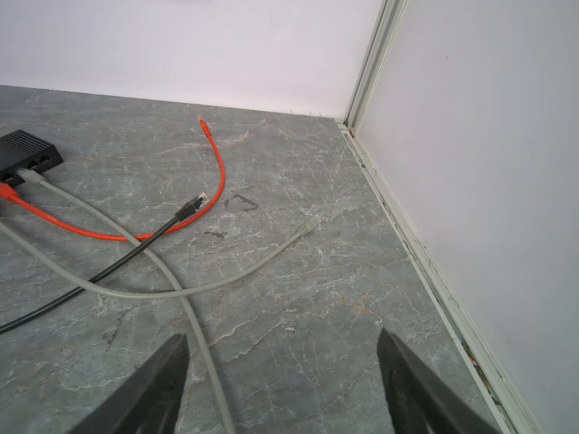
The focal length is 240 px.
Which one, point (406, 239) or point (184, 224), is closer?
point (184, 224)

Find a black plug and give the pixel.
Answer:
(195, 204)

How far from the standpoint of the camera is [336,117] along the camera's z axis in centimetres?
64.8

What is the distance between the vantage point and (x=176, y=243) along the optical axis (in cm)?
29.5

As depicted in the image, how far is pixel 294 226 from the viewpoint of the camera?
1.140 feet

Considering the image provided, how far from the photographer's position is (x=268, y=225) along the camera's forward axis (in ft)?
1.113

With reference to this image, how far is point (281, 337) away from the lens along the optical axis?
249 mm

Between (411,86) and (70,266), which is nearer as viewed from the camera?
(70,266)

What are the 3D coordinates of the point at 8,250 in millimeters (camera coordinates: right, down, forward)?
(-299, 34, 252)

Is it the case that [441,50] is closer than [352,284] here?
No

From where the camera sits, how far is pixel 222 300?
0.261 metres

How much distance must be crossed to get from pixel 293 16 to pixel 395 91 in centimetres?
25.0

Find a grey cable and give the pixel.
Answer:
(213, 371)

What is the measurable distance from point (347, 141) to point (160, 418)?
1.777 feet

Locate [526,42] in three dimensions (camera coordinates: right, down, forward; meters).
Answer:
(0.275, -0.190, 0.283)

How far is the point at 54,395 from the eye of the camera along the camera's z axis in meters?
0.189

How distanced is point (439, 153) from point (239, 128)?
36.5 cm

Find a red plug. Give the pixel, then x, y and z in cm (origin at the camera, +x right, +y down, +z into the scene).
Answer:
(204, 126), at (-15.1, -15.2, 42.4)

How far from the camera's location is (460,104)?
14.29 inches

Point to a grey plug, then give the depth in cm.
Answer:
(308, 225), 34.1 cm

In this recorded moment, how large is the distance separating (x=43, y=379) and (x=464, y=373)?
1.252 feet
